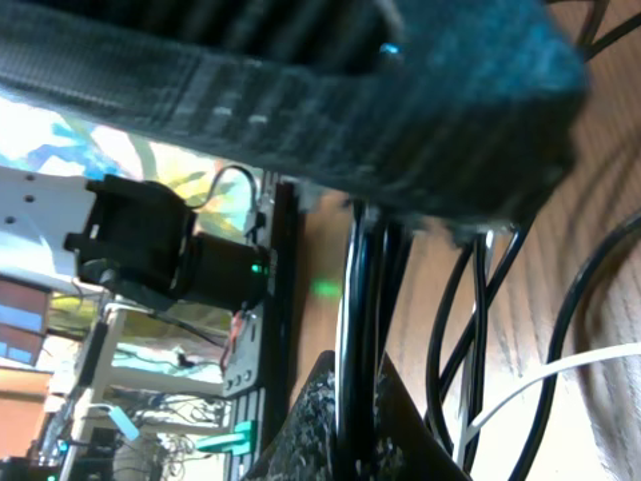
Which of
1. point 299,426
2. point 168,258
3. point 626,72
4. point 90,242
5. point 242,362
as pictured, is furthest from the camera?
point 242,362

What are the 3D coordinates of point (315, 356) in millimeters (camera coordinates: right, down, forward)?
(-3, 87, 327)

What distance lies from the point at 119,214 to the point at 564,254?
299 millimetres

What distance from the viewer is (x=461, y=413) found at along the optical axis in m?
0.197

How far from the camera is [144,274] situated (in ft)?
1.089

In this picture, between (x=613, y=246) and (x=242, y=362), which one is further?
(x=242, y=362)

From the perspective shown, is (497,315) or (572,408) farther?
(497,315)

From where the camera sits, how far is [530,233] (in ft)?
0.641

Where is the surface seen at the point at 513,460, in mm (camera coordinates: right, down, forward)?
(78, 89, 170)

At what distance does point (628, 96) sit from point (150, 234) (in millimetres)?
311

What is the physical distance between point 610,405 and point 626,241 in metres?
0.060

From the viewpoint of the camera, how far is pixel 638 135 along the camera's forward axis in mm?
164

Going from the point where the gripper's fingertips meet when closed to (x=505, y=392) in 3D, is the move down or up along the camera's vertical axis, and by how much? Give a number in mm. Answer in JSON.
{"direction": "down", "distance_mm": 30}

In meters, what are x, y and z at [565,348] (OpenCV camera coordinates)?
(0.097, 0.043, 0.165)

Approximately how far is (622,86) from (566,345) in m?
0.113

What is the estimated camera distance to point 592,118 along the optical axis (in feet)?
0.606

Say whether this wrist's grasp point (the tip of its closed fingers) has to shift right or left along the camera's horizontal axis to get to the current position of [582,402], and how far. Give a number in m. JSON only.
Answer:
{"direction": "right", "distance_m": 0.092}

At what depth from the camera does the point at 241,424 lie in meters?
0.342

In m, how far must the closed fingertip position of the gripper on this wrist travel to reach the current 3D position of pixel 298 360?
0.261

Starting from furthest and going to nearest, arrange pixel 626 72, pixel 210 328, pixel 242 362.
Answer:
pixel 210 328 → pixel 242 362 → pixel 626 72

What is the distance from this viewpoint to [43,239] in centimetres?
30.7

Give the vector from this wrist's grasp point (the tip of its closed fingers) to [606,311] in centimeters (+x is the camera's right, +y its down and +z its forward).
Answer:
(10.2, -0.8, 6.1)

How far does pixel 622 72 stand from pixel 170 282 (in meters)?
0.319

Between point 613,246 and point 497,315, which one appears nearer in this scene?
point 613,246

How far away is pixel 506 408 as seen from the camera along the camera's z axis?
17.9 cm

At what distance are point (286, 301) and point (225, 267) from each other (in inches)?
2.38

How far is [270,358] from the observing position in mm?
354
